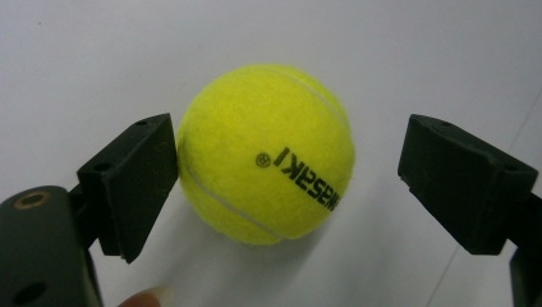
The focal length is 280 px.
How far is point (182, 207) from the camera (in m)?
0.129
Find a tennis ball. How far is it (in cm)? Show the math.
Pixel: (266, 146)
Endpoints: (179, 162), (353, 145)
Size in pixels = sqrt((353 - 179)^2 + (162 - 145)^2) = 175 px
Actual size ≈ 5.4 cm
Distance from the camera = focal length * actual size / size in pixels = 280 * 5.4 / 175 = 8.6 cm
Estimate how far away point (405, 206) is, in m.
0.141
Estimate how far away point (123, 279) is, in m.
0.115
